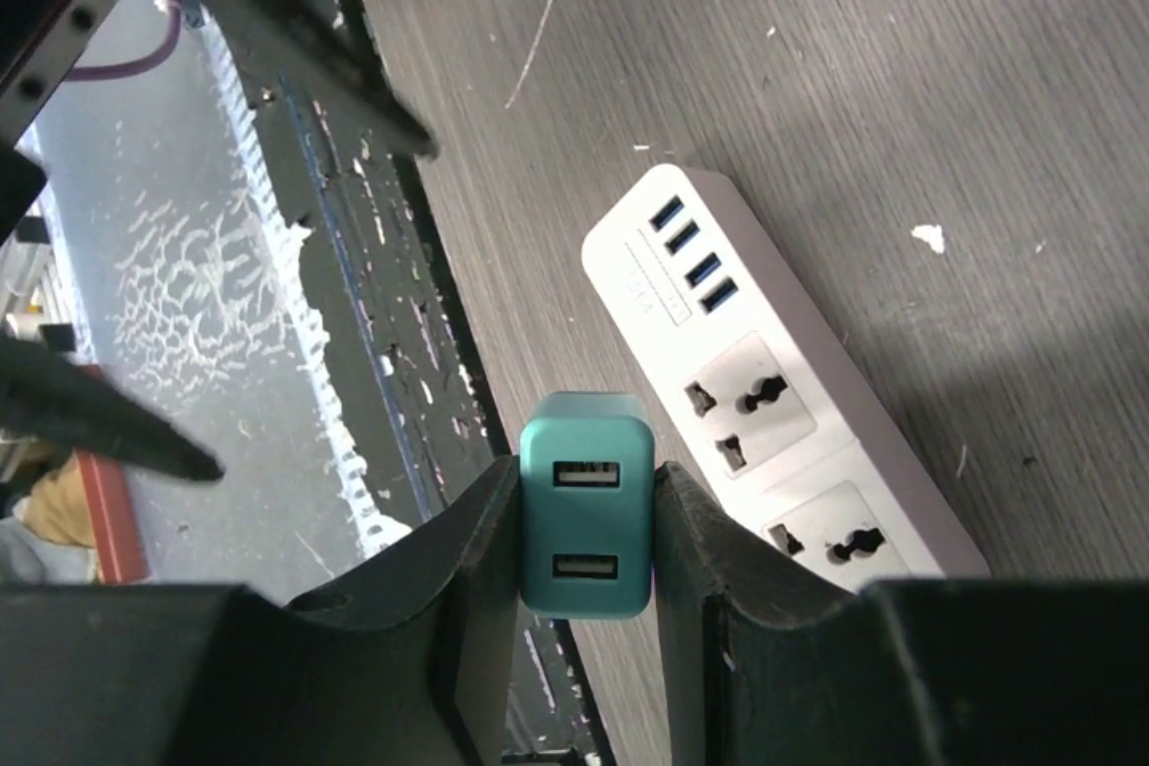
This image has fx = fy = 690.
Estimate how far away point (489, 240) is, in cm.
30.4
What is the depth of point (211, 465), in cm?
15.3
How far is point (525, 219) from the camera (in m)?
0.290
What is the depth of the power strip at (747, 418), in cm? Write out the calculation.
True size ≈ 5.6 cm
Edge pixels: (693, 455), (846, 353)
Size in the image = √((846 - 693)² + (455 - 353)²) = 184 px
Depth = focal length × true size / size in the image = 690 × 5.6 / 184 = 21.0 cm
